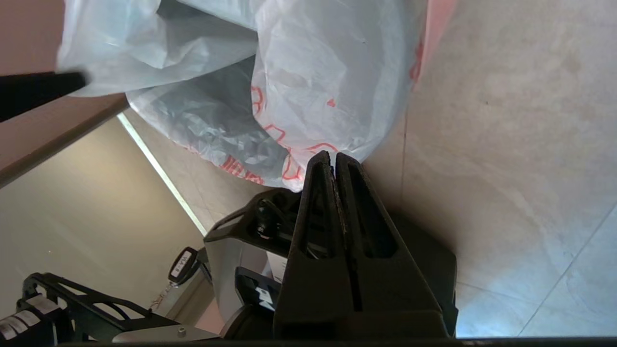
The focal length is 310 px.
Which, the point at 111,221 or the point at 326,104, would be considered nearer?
the point at 326,104

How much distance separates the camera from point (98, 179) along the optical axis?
921 mm

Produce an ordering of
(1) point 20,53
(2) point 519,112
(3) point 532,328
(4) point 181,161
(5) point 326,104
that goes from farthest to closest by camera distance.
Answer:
(4) point 181,161 → (3) point 532,328 → (1) point 20,53 → (2) point 519,112 → (5) point 326,104

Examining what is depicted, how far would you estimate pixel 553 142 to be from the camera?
1.408ft

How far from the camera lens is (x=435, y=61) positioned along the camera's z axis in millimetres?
427

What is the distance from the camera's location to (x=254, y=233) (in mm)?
497

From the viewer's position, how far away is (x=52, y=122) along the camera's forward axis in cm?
59.8

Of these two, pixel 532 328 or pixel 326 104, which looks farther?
pixel 532 328

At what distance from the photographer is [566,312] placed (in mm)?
625

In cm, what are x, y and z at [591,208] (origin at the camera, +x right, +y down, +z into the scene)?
(42.8, 5.3, 46.6)

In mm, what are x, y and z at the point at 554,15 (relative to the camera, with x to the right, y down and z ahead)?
(271, -175, 340)

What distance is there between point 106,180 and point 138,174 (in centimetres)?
10.5

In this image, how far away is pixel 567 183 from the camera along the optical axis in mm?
458

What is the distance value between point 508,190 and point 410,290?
1.734 ft

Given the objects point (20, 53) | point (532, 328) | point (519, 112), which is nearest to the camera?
point (519, 112)

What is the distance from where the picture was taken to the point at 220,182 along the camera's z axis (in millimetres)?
873

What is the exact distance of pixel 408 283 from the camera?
3.05 inches

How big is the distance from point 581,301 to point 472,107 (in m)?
0.47

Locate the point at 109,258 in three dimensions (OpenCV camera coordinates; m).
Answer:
(-0.664, 0.281, 1.022)

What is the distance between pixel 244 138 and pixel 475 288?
659mm

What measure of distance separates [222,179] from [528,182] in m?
0.69

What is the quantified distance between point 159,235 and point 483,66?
3.727ft

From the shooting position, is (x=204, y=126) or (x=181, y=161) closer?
(x=204, y=126)
